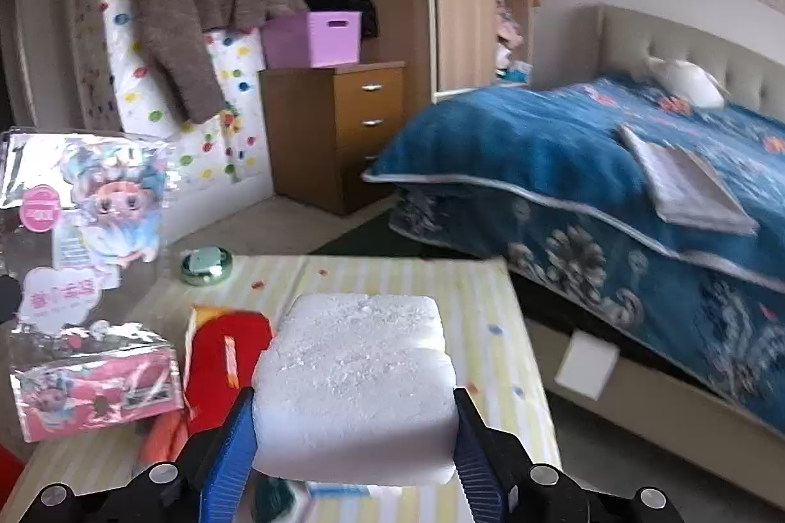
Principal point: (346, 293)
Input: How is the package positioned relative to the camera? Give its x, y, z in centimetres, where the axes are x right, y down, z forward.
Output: (-11.7, -1.1, 14.2)
